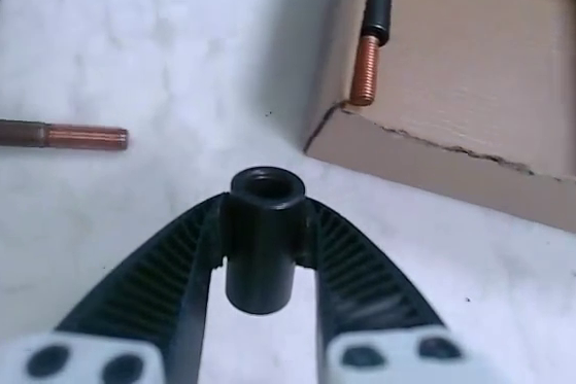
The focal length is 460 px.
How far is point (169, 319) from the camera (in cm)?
8.6
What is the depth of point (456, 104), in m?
0.214
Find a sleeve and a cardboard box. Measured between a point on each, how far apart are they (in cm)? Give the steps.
Sleeve: at (265, 241), depth ≈ 12.0 cm
Cardboard box: at (435, 171), depth ≈ 17.3 cm
Difference across the image ≈ 6.3 cm
Depth difference = 17.3 - 12.0 = 5.3 cm
Total distance = sqrt(difference across the image^2 + depth difference^2) = sqrt(6.3^2 + 5.3^2) = 8.2 cm
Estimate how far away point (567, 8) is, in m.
0.248
